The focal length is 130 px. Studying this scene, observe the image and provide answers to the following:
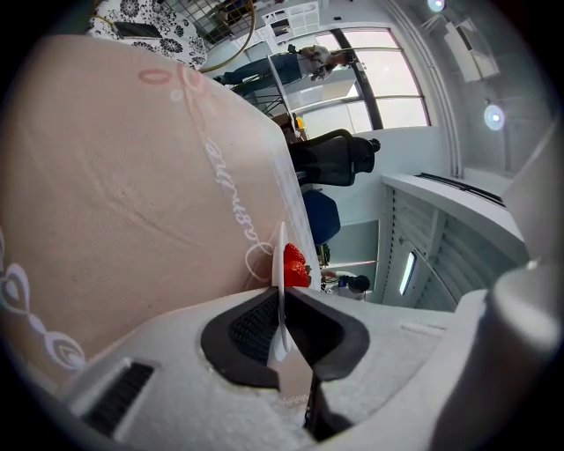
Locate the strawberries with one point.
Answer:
[295, 267]

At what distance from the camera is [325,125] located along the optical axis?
9.821 ft

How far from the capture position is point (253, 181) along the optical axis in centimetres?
17.0

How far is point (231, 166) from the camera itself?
0.426ft

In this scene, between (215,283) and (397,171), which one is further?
(397,171)

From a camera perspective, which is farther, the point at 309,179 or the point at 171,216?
the point at 309,179

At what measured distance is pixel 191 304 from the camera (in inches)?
2.60

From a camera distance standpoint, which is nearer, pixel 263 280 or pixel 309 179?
pixel 263 280

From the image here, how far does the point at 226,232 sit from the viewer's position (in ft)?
0.362

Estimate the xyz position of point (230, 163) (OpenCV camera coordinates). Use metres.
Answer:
(-0.055, -0.064, 0.129)

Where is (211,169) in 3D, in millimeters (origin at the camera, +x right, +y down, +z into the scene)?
(-62, -47, 104)

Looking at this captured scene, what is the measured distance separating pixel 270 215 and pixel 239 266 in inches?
3.95

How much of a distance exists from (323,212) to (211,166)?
3.250ft

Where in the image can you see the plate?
[280, 292]

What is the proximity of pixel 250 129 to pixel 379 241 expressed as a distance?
4716mm

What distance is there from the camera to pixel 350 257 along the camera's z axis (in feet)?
13.712

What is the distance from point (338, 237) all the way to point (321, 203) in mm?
3347

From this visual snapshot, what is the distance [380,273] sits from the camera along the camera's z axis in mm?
4045

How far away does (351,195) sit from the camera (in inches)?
130.16
